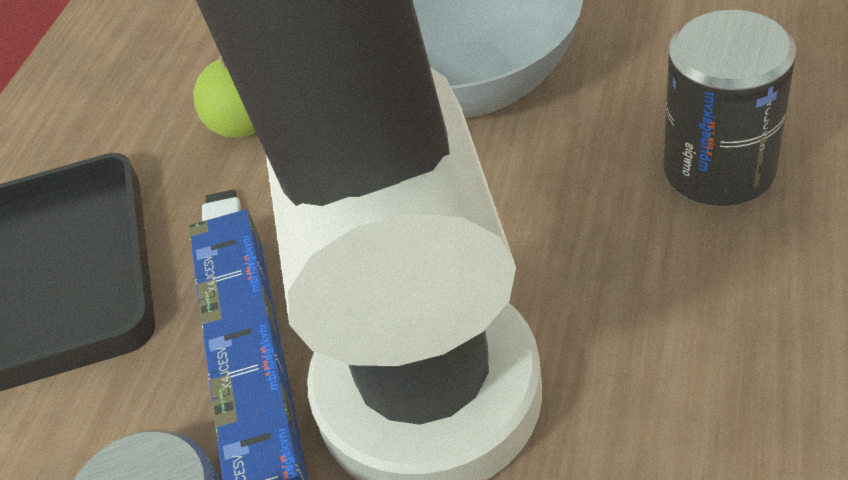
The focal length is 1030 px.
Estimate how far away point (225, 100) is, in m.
0.753
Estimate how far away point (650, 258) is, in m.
0.662
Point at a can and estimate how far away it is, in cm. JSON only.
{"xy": [726, 106], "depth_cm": 61.2}
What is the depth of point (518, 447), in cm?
57.5
